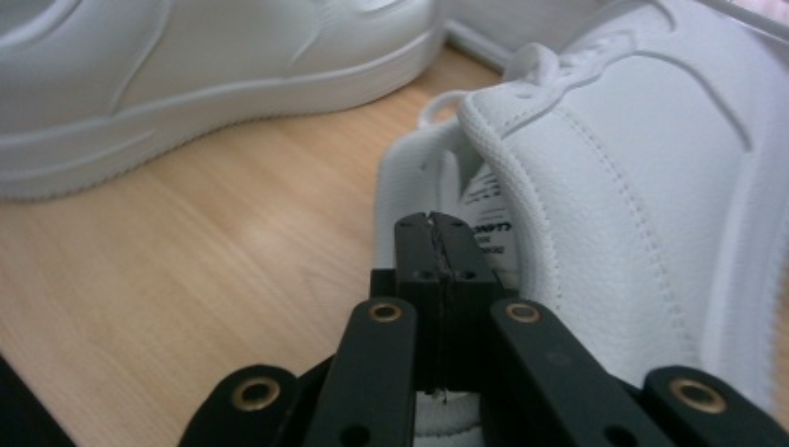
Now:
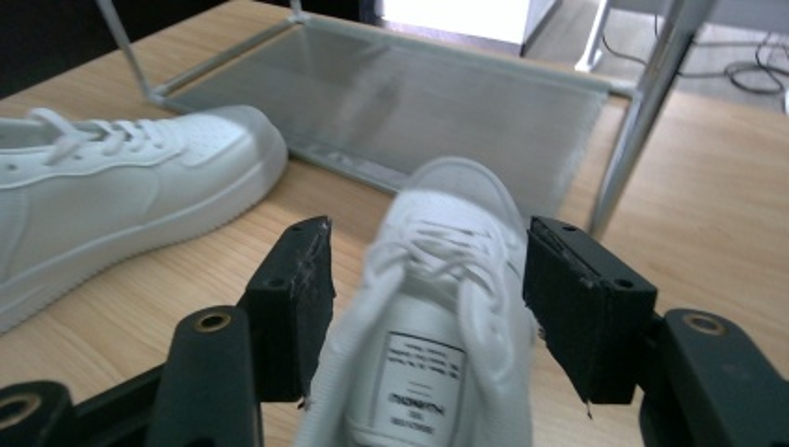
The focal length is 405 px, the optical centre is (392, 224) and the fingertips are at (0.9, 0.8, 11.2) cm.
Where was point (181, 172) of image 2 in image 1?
[348, 16]
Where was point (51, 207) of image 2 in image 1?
[195, 19]
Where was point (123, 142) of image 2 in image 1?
out of view
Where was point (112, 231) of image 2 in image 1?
[250, 78]
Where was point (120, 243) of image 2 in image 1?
[252, 96]
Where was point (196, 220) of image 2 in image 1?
[342, 89]
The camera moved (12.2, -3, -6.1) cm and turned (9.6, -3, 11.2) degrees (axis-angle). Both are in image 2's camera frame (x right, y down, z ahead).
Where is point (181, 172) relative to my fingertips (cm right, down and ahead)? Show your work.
Match in image 1: (348, 16)
Lens distortion: small
Corrected for the turn = (348, 16) rotated by (-9.6, 3, -11.2) degrees = (341, 106)
Disparity in x = 341 − 181 = 160 px
Pixels from centre = 341 − 392 = -51 px
Depth = (focal length × move right − pixels from centre × move ahead) ÷ disparity = (405 × 12.2 − (-51) × (-6.1)) ÷ 160 = (4941 − 311.1) ÷ 160 = 4629.9 ÷ 160 = 28.9 cm
Right of the camera ≈ -15.2 cm
Down from the camera ≈ -3.8 cm
From the fingertips = (right, down, depth) − fingertips = (-15.2, -3.8, 28.9) − (0.9, 0.8, 11.2) = (-16.1, -4.6, 17.7) cm
Between the fingers? no
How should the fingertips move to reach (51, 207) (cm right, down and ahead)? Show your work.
Match in image 1: (195, 19)
Lens distortion: small
Corrected for the turn = (195, 19) rotated by (-9.6, 3, -11.2) degrees = (204, 137)
Disparity in x = 204 − 51 = 153 px
Pixels from centre = 204 − 392 = -188 px
Depth = (focal length × move right − pixels from centre × move ahead) ÷ disparity = (405 × 12.2 − (-188) × (-6.1)) ÷ 153 = (4941 − 1146.8) ÷ 153 = 3794.2 ÷ 153 = 24.8 cm
Right of the camera ≈ -21.2 cm
Down from the camera ≈ -1.0 cm
From the fingertips = (right, down, depth) − fingertips = (-21.2, -1.0, 24.8) − (0.9, 0.8, 11.2) = (-22.1, -1.8, 13.6) cm
Between the fingers? no
